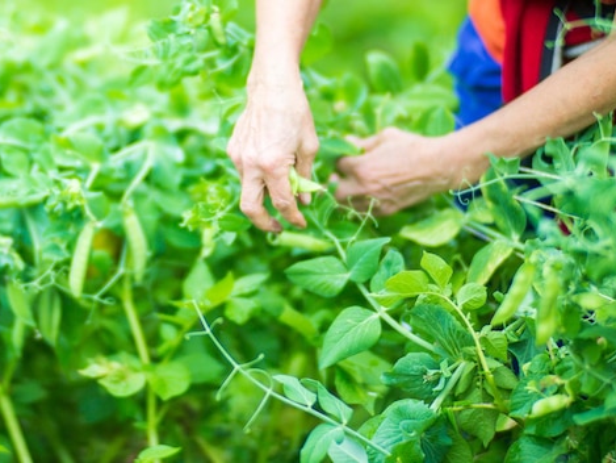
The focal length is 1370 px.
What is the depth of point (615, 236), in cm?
128.4
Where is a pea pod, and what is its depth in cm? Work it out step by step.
Location: (548, 304)
Edges: (543, 343), (553, 263)
Span in the image = √((553 - 543)² + (343 - 263)²) = 81 px
Physical span ≈ 7.5 cm
Distance = focal length × physical span / span in the image = 1370 × 7.5 / 81 = 126.9 cm
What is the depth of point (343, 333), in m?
1.502
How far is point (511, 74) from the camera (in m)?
1.670
